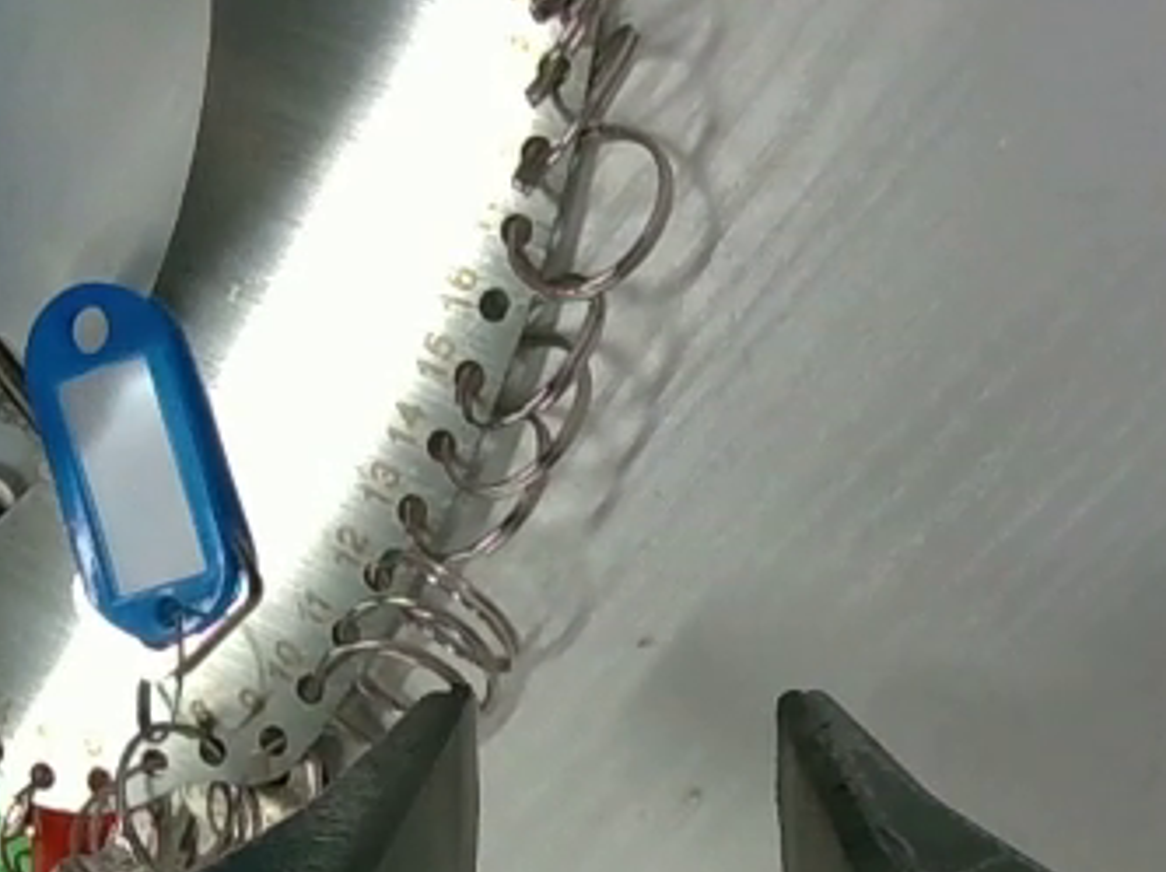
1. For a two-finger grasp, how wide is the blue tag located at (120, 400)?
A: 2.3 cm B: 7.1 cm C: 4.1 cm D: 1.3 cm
A
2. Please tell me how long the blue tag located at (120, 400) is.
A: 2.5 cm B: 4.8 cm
B
